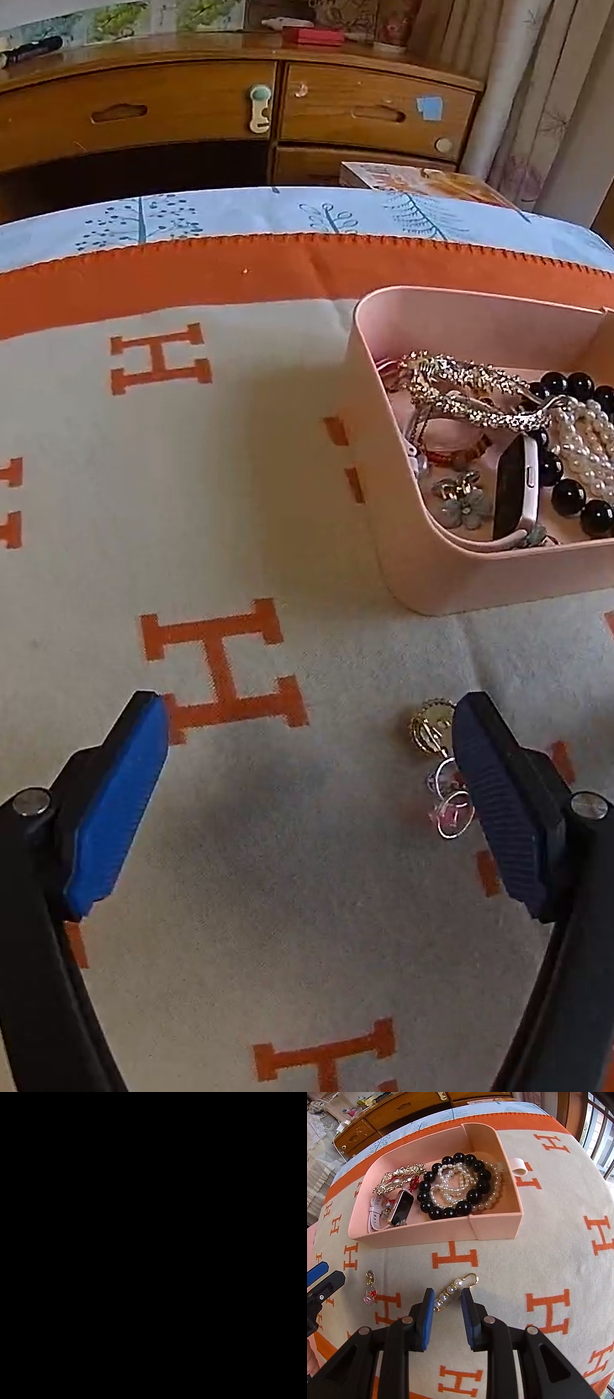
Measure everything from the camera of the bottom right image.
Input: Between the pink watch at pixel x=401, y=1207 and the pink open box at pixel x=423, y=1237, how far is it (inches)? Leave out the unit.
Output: 1.9
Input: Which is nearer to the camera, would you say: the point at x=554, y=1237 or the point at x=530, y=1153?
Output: point at x=554, y=1237
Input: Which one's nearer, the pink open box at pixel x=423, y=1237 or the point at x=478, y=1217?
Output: point at x=478, y=1217
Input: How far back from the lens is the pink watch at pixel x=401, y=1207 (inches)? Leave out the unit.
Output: 5.8
